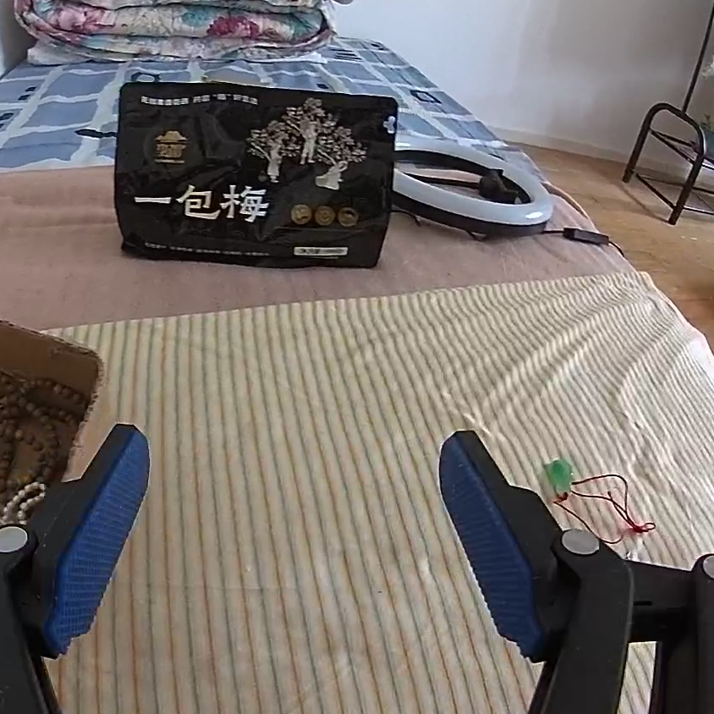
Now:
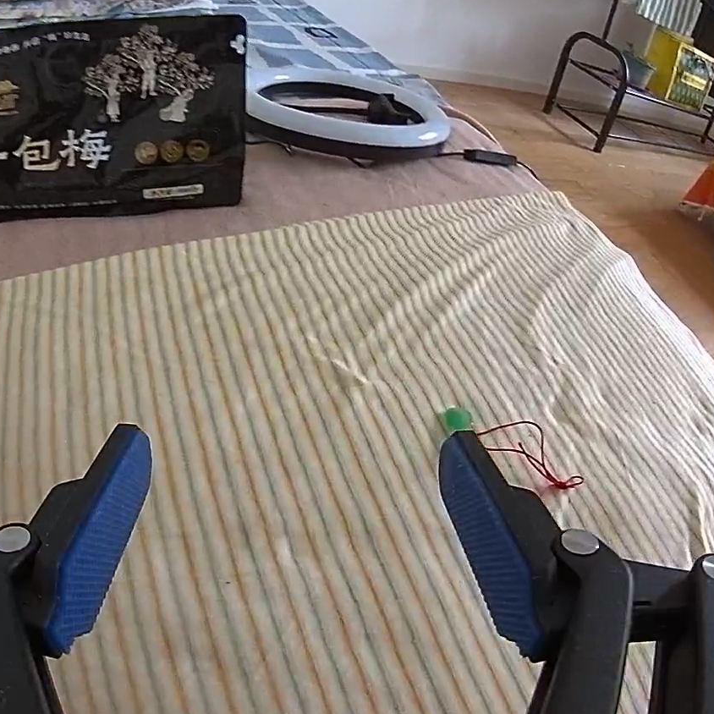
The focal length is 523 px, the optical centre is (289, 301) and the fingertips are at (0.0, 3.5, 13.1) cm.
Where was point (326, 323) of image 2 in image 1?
[457, 381]
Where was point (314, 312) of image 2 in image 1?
[447, 371]
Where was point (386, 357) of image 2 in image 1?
[505, 414]
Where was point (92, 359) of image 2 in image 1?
[258, 397]
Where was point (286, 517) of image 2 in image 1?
[427, 541]
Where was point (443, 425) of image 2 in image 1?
[549, 473]
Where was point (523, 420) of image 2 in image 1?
[610, 474]
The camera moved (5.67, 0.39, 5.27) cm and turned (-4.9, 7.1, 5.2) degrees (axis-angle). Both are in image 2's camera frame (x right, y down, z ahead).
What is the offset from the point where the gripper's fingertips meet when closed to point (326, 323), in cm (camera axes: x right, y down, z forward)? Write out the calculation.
In image 1: (457, 381)
Lens distortion: too large to triangulate
Depth by eye ~ 33.2 cm
Right of the camera = (x - centre x) * depth / focal length = (326 - 289) * 33.2 / 523 = 2.3 cm
Down from the camera = (y - centre y) * depth / focal length = (323 - 301) * 33.2 / 523 = 1.4 cm
Offset = (right, down, depth) - fingertips = (2.3, 1.4, 33.2) - (0.0, 3.5, 13.1) = (2.3, -2.1, 20.1) cm
Would closing now pinch that exact spot? no
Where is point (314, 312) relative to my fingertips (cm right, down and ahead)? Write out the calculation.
In image 1: (447, 371)
Lens distortion: too large to triangulate
Depth by eye ~ 33.6 cm
Right of the camera = (x - centre x) * depth / focal length = (314 - 289) * 33.6 / 523 = 1.6 cm
Down from the camera = (y - centre y) * depth / focal length = (312 - 301) * 33.6 / 523 = 0.7 cm
Offset = (right, down, depth) - fingertips = (1.6, 0.7, 33.6) - (0.0, 3.5, 13.1) = (1.6, -2.8, 20.5) cm
Would closing now pinch that exact spot? no
